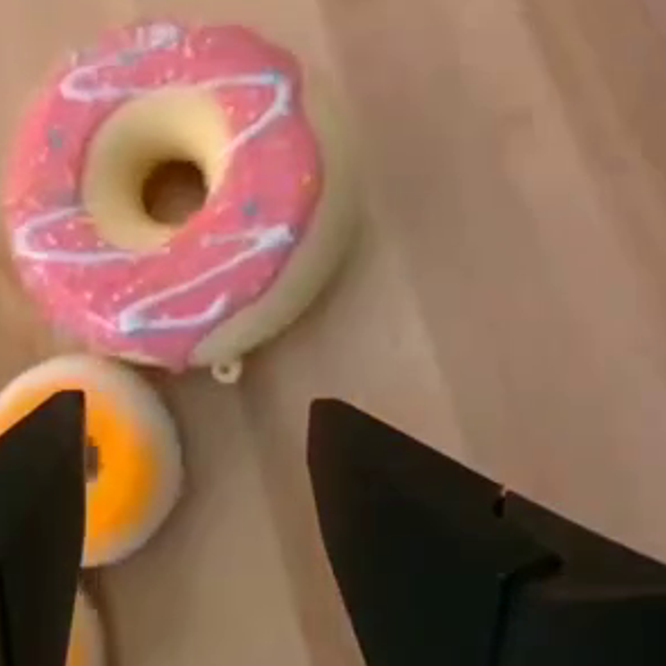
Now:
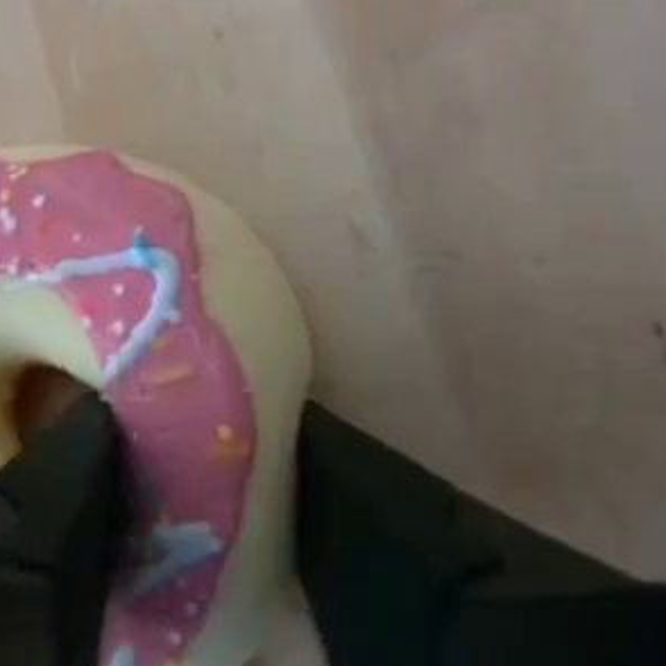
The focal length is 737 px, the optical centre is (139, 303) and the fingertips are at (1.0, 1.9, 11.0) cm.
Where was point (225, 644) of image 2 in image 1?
[277, 307]
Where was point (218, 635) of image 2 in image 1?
[277, 297]
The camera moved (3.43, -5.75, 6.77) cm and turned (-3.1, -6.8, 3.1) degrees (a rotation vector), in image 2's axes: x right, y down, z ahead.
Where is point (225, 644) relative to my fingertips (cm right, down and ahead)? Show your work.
Match in image 1: (277, 307)
Lens distortion: small
Corrected for the turn = (277, 307) rotated by (3.1, 6.8, -3.1) degrees = (369, 256)
Shift in y = 256 − 644 = -388 px
Pixels from centre = 256 − 303 = -47 px
Depth = (focal length × move down − pixels from centre × move ahead) ÷ shift = (737 × (-5.75) − (-47) × 6.77) ÷ (-388) = (-4237.75 − (-318.19)) ÷ (-388) = -3919.56 ÷ (-388) = 10.1 cm
Right of the camera = (x − centre x) × depth ÷ focal length = (225 − 139) × 10.1 ÷ 737 = 1.2 cm
Down from the camera = (y − centre y) × depth ÷ focal length = (644 − 303) × 10.1 ÷ 737 = 4.7 cm
Offset = (right, down, depth) − fingertips = (1.2, 4.7, 10.1) − (1.0, 1.9, 11.0) = (0.2, 2.8, -0.9) cm
Would the fingertips close on that exact spot? no
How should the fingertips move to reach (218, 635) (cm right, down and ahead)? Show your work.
Match in image 1: (277, 297)
Lens distortion: small
Corrected for the turn = (277, 297) rotated by (3.1, 6.8, -3.1) degrees = (369, 246)
Shift in y = 246 − 635 = -389 px
Pixels from centre = 246 − 303 = -57 px
Depth = (focal length × move down − pixels from centre × move ahead) ÷ shift = (737 × (-5.75) − (-57) × 6.77) ÷ (-389) = (-4237.75 − (-385.89)) ÷ (-389) = -3851.86 ÷ (-389) = 9.9 cm
Right of the camera = (x − centre x) × depth ÷ focal length = (218 − 139) × 9.9 ÷ 737 = 1.1 cm
Down from the camera = (y − centre y) × depth ÷ focal length = (635 − 303) × 9.9 ÷ 737 = 4.5 cm
Offset = (right, down, depth) − fingertips = (1.1, 4.5, 9.9) − (1.0, 1.9, 11.0) = (0.1, 2.6, -1.1) cm
Would the fingertips close on that exact spot? no
